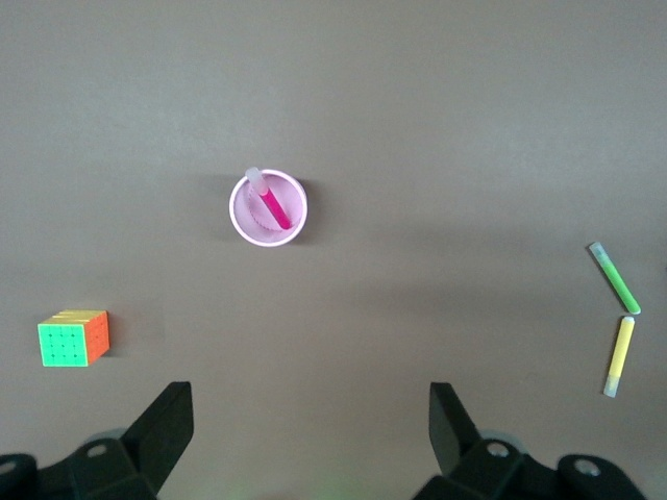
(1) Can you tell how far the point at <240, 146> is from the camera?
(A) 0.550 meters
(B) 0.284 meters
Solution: A
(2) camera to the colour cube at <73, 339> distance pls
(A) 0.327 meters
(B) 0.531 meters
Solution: B
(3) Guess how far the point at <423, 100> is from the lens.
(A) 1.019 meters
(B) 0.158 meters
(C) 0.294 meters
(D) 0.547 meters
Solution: D
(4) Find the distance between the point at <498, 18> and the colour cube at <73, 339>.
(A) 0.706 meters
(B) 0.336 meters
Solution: A
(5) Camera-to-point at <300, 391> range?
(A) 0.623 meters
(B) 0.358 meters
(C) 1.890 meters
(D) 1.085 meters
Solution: A
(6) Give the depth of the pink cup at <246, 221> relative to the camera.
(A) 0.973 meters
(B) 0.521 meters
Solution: B
